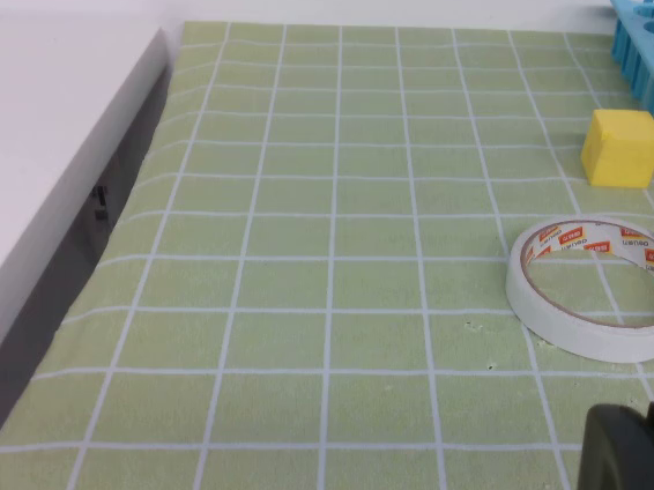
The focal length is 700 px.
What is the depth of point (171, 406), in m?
0.314
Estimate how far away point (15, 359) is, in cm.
42.3
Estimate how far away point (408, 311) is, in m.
0.365
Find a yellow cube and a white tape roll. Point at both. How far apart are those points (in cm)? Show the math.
Yellow cube: at (622, 147), depth ≈ 44.1 cm
White tape roll: at (603, 288), depth ≈ 38.2 cm
Offset across the image ≈ 9.2 cm
Depth offset = 44.1 − 38.2 = 5.9 cm
Distance = √(offset across the image² + depth offset²) = √(9.2² + 5.9²) = 10.9 cm
